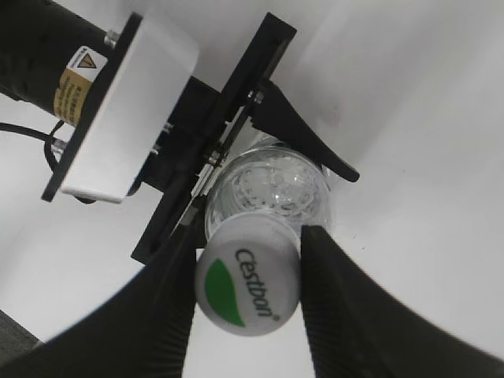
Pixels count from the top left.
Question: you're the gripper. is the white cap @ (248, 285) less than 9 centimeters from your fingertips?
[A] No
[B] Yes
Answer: [B]

